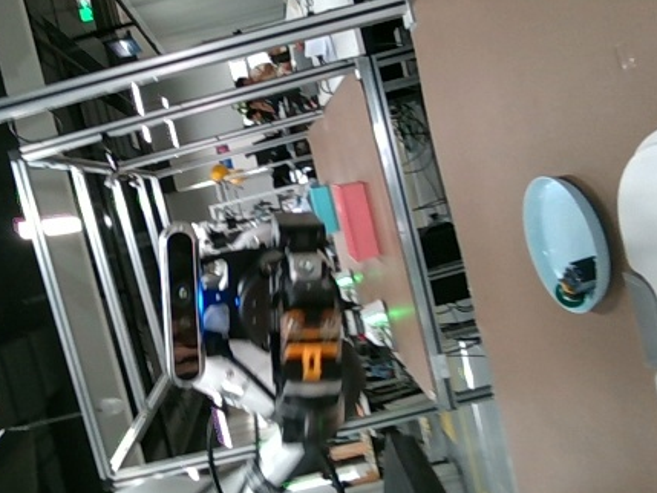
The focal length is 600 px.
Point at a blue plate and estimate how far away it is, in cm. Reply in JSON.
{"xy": [564, 231], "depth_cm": 75.8}
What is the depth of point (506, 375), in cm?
118.6
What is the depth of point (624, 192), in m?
0.371
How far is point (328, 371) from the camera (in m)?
0.410
